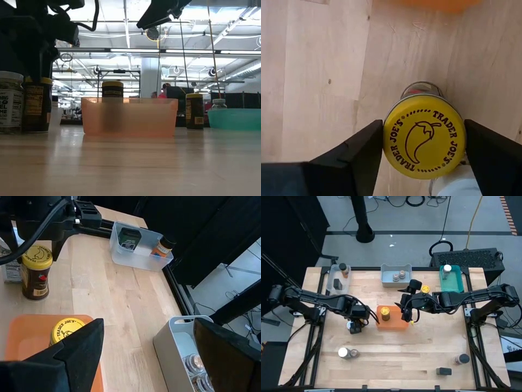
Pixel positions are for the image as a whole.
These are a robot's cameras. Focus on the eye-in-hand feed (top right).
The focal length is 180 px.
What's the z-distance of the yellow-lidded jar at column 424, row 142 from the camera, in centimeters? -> About 9.5 centimeters
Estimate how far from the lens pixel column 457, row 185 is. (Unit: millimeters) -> About 98 millimeters
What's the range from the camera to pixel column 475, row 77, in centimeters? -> About 18.4 centimeters
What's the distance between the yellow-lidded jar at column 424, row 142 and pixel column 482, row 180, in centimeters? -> About 3.3 centimeters
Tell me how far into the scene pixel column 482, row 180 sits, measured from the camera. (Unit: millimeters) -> About 79 millimeters
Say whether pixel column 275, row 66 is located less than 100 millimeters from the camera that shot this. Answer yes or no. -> No
